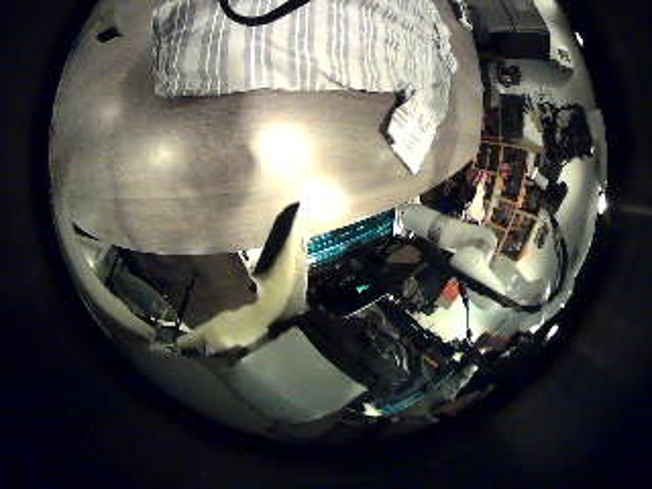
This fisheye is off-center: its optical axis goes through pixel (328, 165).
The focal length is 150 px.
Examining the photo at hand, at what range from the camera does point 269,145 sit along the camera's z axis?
198 mm

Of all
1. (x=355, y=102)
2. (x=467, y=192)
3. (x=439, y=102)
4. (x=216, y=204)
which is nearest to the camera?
(x=216, y=204)

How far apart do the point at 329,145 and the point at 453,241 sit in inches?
16.13

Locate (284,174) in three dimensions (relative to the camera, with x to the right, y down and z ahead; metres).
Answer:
(-0.063, 0.013, 0.214)

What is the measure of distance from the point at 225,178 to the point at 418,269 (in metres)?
0.53

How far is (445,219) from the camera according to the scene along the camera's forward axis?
1.186 feet

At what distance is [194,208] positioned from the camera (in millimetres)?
164

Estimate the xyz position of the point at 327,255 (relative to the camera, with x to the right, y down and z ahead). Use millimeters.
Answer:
(-4, 253, 391)

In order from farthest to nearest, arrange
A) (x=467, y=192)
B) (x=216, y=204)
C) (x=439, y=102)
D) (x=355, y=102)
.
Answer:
(x=467, y=192)
(x=439, y=102)
(x=355, y=102)
(x=216, y=204)

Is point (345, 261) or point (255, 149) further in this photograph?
point (345, 261)

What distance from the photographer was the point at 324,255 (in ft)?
1.27

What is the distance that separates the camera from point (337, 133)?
237mm

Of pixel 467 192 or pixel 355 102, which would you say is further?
pixel 467 192

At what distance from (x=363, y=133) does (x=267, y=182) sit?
0.17 metres

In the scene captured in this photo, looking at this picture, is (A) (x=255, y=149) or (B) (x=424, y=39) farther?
(B) (x=424, y=39)

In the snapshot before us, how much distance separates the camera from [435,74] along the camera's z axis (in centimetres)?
30.5

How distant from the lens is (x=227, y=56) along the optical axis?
145 mm

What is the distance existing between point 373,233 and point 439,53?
570mm

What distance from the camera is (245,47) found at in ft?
0.49

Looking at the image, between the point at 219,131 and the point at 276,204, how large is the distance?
12.8 cm

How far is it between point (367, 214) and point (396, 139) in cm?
15.9

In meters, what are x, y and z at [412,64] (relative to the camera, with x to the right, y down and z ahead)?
(0.180, -0.216, 0.266)

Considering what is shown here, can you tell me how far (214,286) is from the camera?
2.931ft
